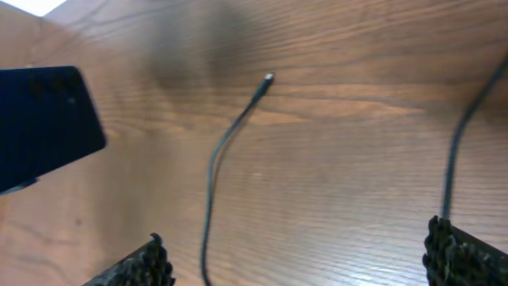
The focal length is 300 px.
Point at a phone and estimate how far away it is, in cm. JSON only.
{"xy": [51, 130], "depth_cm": 22.6}
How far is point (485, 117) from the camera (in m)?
0.207
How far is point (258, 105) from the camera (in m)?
0.321
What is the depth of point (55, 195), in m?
0.569
